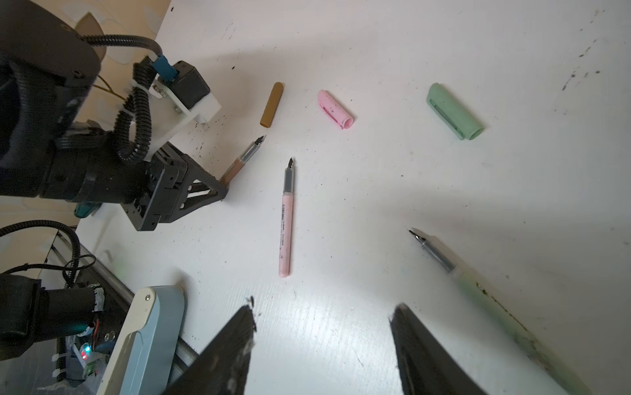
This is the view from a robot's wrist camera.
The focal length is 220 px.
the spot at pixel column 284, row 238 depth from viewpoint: 23.3 cm.
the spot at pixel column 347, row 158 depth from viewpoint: 23.3 cm.
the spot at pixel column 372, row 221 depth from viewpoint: 20.5 cm.
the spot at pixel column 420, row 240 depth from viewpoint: 18.0 cm.
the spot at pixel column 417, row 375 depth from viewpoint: 7.1 cm.
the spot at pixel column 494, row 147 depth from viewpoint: 17.6 cm.
